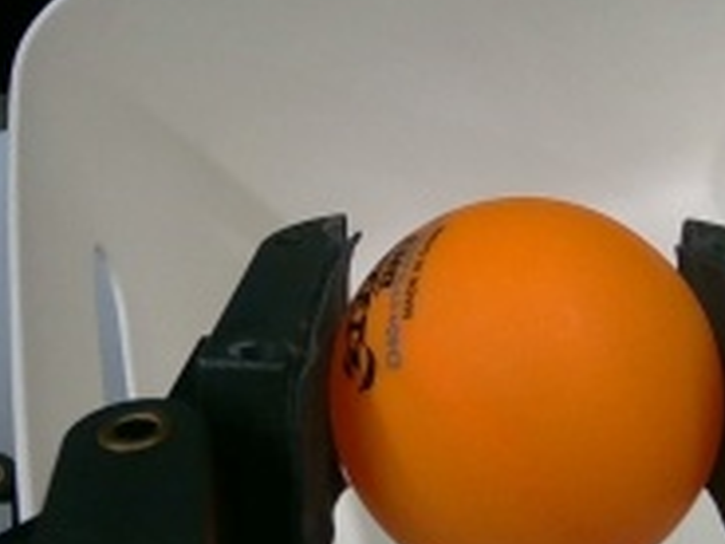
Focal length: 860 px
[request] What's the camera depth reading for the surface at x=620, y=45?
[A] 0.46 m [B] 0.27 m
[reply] B
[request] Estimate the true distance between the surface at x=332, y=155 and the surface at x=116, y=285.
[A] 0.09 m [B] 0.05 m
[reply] A
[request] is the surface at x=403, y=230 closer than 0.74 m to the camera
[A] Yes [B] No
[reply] A
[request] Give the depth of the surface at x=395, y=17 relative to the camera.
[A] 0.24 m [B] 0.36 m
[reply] A
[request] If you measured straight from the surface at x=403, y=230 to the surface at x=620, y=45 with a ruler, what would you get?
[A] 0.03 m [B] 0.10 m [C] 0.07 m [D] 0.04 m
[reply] B
